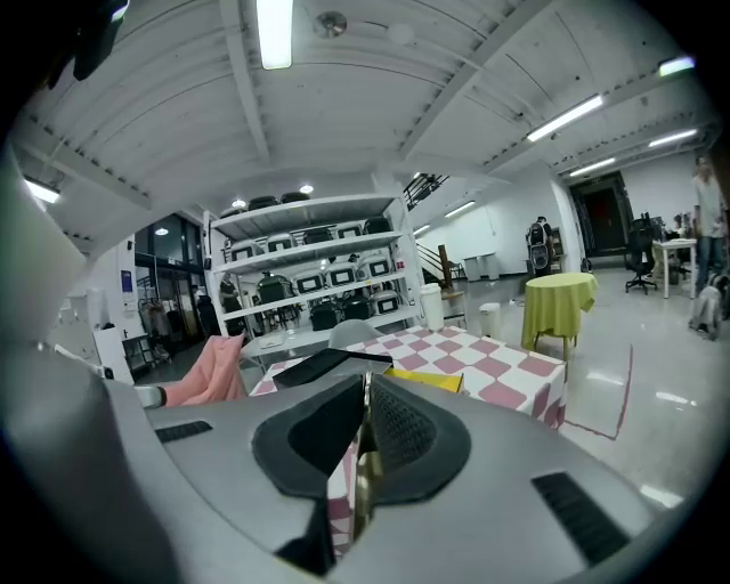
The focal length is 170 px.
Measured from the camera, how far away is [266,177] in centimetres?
188.6

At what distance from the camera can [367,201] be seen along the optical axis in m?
1.710

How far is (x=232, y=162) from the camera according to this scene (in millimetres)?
1585

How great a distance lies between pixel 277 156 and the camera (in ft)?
5.902

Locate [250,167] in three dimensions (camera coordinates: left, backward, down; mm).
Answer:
(1543, -1715, -1633)

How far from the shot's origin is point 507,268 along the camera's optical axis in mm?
3982

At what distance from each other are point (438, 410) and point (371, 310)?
1.826 m

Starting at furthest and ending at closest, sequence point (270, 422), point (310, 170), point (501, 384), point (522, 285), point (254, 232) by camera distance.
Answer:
1. point (522, 285)
2. point (310, 170)
3. point (254, 232)
4. point (501, 384)
5. point (270, 422)

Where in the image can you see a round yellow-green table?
[556,298]

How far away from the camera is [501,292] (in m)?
3.421

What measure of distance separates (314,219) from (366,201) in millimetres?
642

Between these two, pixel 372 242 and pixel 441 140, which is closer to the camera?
pixel 372 242

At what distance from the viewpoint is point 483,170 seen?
2.871 metres

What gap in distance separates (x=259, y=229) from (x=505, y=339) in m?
3.302

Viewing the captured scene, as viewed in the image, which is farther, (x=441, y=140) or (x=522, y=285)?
(x=522, y=285)

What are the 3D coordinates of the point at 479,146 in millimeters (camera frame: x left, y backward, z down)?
(-2022, -2223, -2606)

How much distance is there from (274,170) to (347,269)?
66.26 inches

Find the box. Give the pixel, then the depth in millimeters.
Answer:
(324, 366), 435 millimeters

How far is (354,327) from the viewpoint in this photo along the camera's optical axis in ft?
3.807
